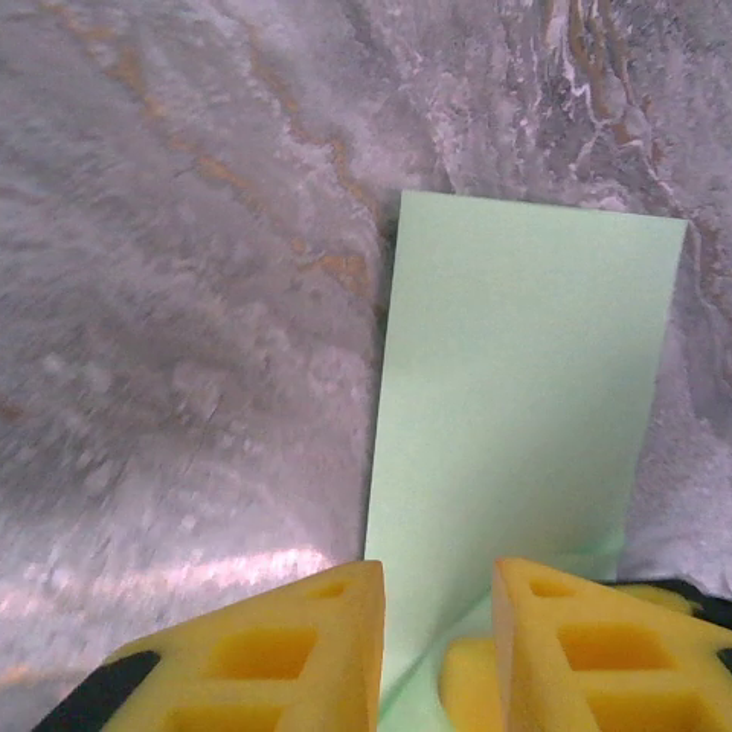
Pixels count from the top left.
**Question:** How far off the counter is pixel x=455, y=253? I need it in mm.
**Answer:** roughly 0 millimetres

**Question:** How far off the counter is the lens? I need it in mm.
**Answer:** roughly 101 millimetres

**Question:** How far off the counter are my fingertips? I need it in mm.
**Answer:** roughly 40 millimetres

